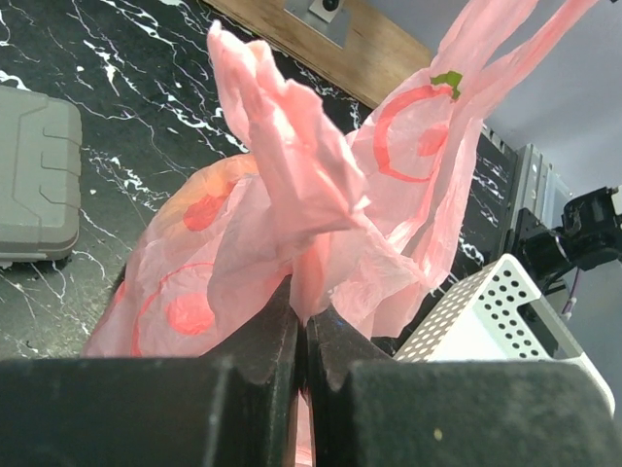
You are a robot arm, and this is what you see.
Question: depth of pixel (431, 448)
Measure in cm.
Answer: Depth: 3.0 cm.

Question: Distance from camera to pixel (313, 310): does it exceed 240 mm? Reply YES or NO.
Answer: NO

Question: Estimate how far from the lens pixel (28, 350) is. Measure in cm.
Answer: Maybe 27.4 cm.

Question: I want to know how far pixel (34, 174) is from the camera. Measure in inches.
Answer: It's 10.8 in away.

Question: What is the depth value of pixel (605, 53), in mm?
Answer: 674 mm, roughly.

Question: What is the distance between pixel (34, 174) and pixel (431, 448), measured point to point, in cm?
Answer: roughly 31.6 cm

